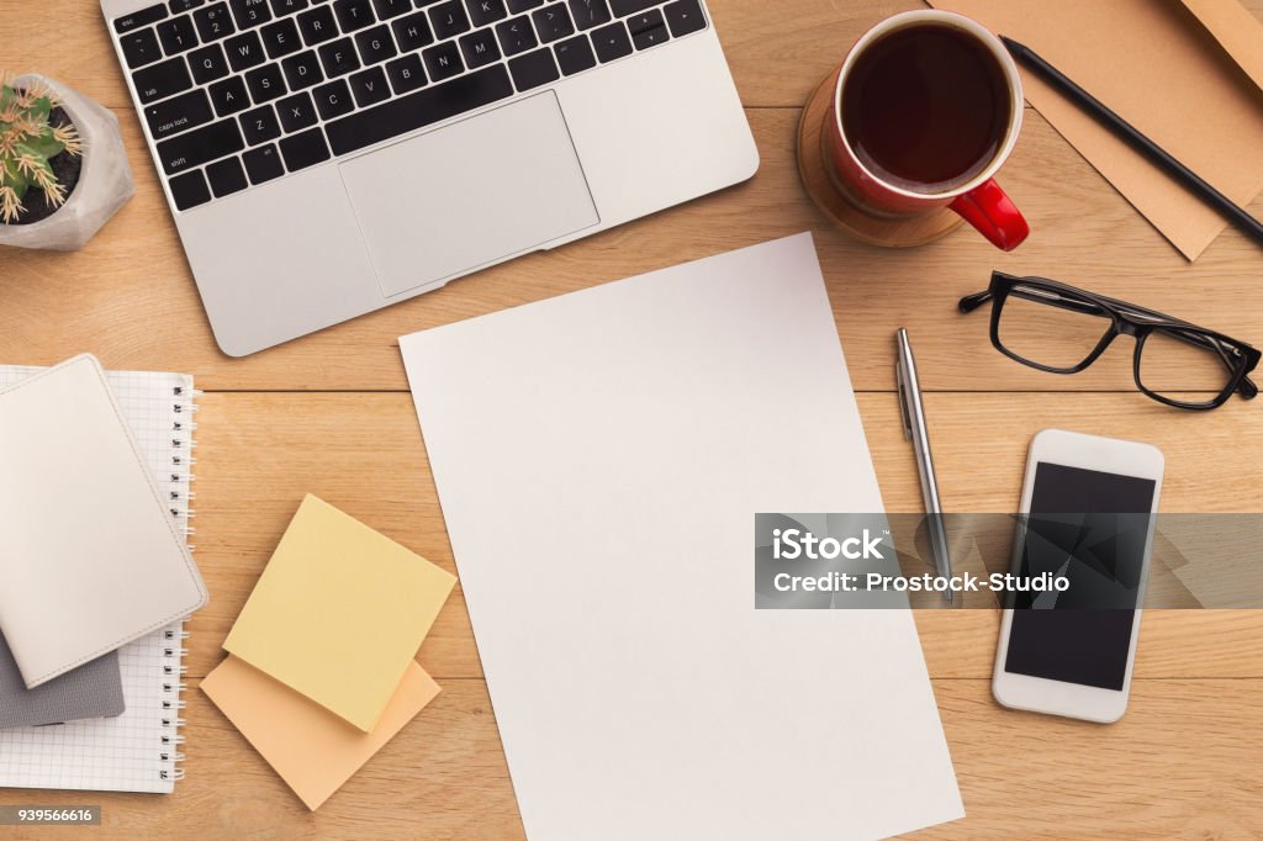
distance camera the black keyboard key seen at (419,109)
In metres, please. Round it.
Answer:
0.59 m
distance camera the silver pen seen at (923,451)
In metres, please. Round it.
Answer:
0.61 m
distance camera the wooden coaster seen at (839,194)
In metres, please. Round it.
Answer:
0.60 m
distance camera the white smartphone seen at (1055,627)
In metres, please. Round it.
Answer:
0.61 m
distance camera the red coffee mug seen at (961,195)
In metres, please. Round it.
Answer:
0.55 m
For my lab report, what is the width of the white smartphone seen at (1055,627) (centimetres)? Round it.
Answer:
6 cm
